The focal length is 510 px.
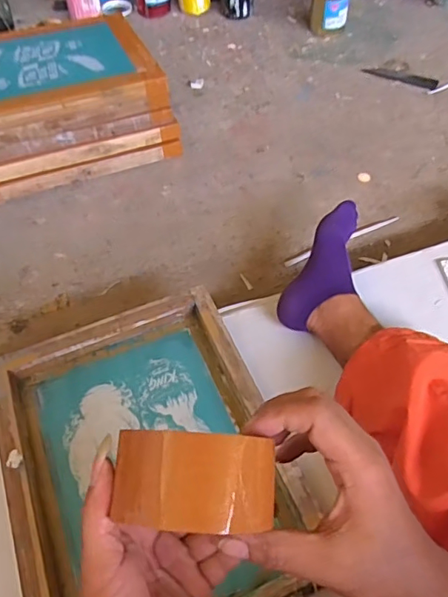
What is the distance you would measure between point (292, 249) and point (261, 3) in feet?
3.223

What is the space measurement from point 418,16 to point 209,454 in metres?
1.586

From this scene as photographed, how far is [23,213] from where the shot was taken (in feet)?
3.485

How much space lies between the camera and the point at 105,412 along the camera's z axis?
2.458 feet

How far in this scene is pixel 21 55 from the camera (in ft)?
3.461

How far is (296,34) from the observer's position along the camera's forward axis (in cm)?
141.8

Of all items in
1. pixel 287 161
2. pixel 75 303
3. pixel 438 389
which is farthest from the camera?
pixel 287 161

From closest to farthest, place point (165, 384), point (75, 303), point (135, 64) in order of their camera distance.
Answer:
point (165, 384) < point (75, 303) < point (135, 64)

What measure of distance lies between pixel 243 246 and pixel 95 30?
607mm

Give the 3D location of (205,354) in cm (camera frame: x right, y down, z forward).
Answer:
(-2.9, 8.7, 80.0)

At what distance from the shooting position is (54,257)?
1011mm

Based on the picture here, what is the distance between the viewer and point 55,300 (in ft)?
3.108

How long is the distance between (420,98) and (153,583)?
50.33 inches

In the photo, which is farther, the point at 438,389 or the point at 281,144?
the point at 281,144

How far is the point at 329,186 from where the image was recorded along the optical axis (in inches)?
43.14

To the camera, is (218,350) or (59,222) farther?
(59,222)

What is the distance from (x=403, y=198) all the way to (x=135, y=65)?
63.2 centimetres

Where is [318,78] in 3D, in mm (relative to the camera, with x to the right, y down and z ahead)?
(252, -587, 1322)

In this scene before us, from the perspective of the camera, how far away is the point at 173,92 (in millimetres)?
1293

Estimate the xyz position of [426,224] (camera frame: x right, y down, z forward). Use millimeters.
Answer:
(416, -153, 1034)

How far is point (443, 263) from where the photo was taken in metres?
0.872

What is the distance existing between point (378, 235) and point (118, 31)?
2.393 feet

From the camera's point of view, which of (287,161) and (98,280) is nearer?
(98,280)
